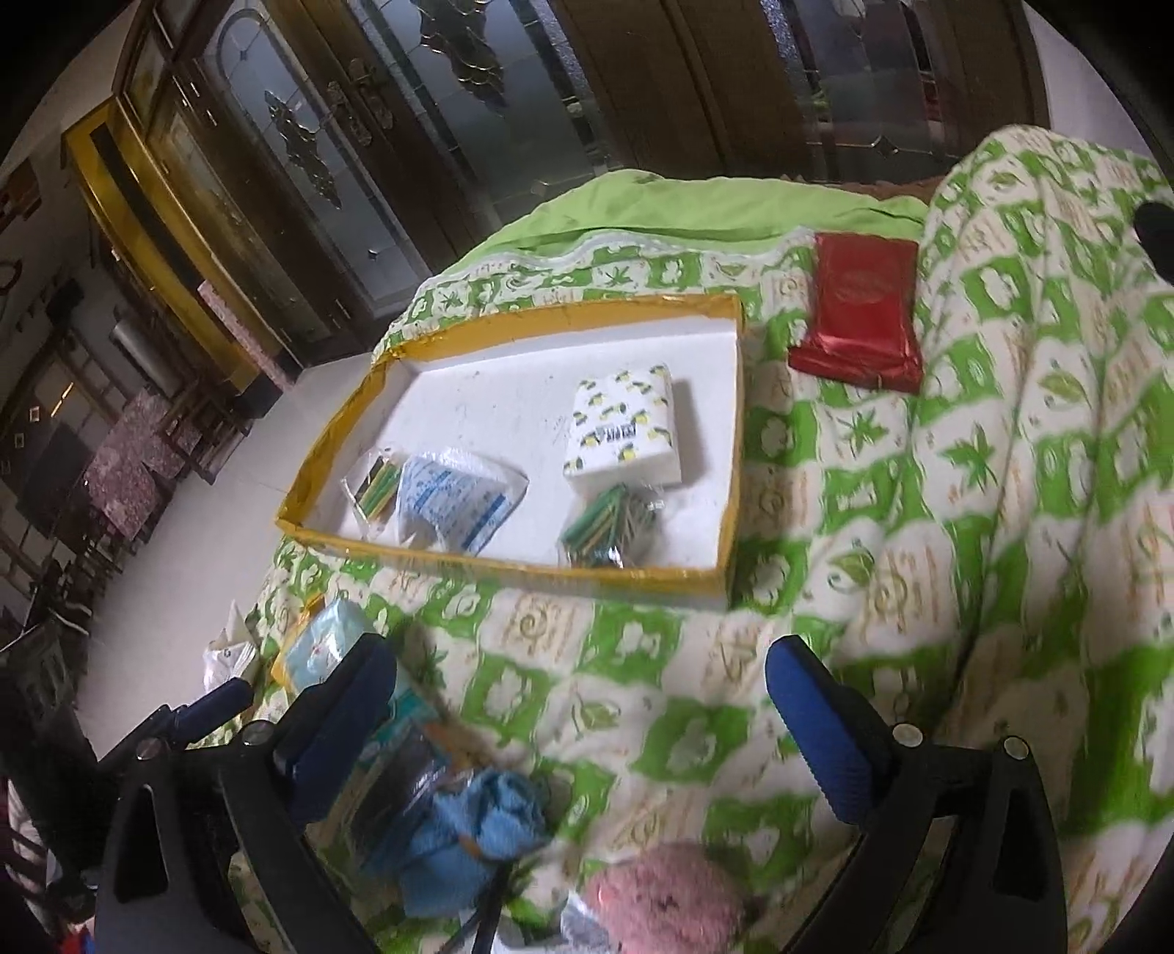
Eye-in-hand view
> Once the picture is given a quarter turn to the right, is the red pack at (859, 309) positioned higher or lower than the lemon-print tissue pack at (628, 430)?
lower
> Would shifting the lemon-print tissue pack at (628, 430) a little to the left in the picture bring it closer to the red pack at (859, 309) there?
no
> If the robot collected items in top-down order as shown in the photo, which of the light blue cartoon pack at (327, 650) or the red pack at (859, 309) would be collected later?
the light blue cartoon pack
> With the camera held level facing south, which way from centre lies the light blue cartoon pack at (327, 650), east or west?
east
